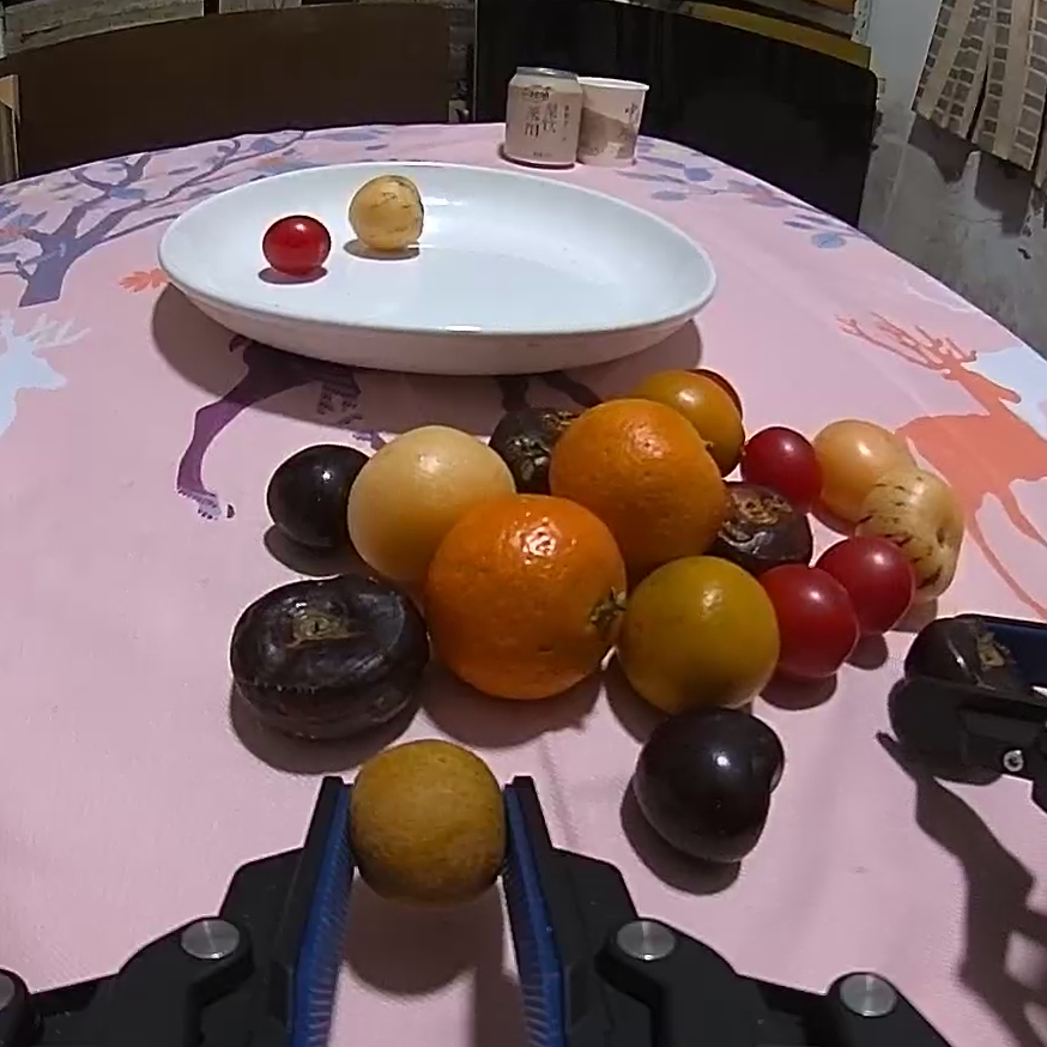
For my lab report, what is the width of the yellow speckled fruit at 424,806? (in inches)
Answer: 0.9in
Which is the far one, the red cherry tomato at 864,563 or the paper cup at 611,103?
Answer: the paper cup
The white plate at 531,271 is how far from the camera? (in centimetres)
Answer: 33.8cm
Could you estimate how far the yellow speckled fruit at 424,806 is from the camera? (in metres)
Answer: 0.107m
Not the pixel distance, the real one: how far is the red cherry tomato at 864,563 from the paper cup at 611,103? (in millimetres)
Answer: 559mm
